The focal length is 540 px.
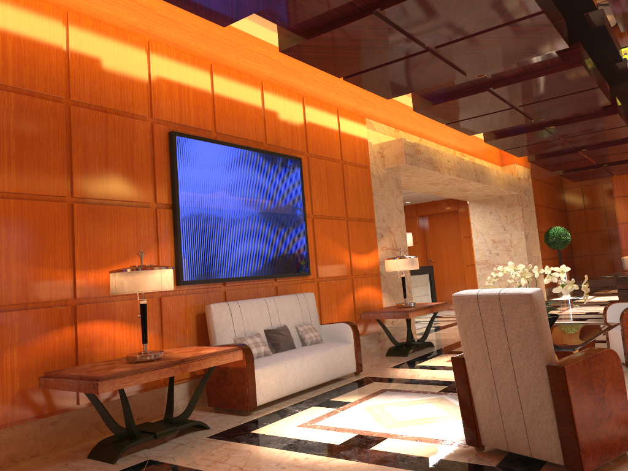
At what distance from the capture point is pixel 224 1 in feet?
13.8

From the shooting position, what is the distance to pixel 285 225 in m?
6.31

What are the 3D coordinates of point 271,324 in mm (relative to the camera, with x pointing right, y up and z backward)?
(-426, -1126, -5515)

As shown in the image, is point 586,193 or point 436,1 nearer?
point 436,1

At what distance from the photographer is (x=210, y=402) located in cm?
479

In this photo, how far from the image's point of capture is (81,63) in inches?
178

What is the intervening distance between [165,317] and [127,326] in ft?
1.30

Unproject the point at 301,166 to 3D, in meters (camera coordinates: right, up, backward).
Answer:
(-0.16, 0.58, -6.70)

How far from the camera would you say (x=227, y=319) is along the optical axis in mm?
5077

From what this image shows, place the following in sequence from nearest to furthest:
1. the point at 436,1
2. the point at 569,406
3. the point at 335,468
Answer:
the point at 569,406 < the point at 335,468 < the point at 436,1

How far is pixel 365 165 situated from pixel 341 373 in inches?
137

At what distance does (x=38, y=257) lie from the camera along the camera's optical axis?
4.02 meters

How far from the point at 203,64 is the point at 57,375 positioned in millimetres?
3355

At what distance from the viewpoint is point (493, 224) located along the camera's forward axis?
542 inches

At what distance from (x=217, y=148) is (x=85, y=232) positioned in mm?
1704

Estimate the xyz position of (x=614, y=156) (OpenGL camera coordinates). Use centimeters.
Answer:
(684, 131, -1236)

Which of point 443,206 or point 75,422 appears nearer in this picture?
point 75,422

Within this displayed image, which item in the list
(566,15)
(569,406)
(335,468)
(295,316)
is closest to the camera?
(569,406)

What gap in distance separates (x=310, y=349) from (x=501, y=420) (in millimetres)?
2627

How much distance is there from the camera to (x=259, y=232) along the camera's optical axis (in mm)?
5936

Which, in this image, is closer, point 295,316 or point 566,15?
point 295,316

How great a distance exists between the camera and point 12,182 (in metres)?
3.94

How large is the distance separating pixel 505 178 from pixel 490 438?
10323 mm
